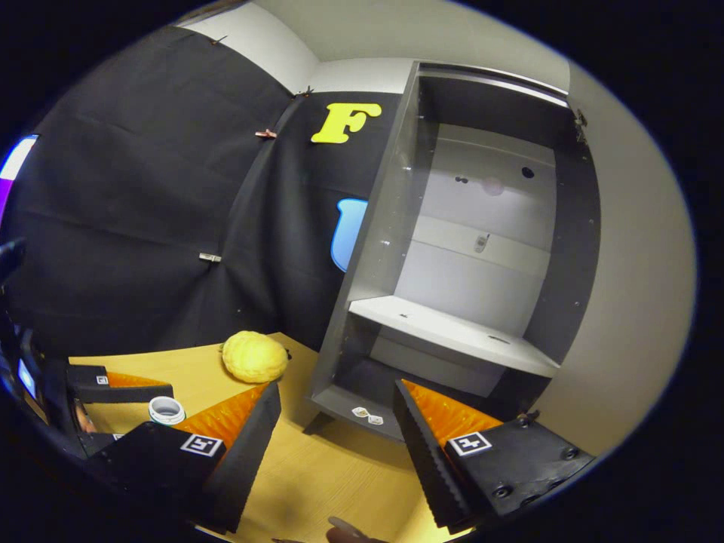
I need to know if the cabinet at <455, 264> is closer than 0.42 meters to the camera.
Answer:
No
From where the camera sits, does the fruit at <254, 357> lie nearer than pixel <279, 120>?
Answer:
Yes
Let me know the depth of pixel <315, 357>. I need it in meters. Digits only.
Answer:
0.725
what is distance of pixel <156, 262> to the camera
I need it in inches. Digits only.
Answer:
24.4
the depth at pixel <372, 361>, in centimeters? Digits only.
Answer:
57.4
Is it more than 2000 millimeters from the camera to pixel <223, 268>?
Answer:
No
